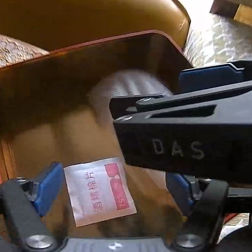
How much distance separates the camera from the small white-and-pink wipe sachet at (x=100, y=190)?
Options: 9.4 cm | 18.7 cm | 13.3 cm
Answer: 18.7 cm
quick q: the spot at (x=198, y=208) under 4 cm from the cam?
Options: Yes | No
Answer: No
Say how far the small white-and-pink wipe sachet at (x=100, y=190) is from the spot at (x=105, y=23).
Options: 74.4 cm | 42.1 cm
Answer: 42.1 cm
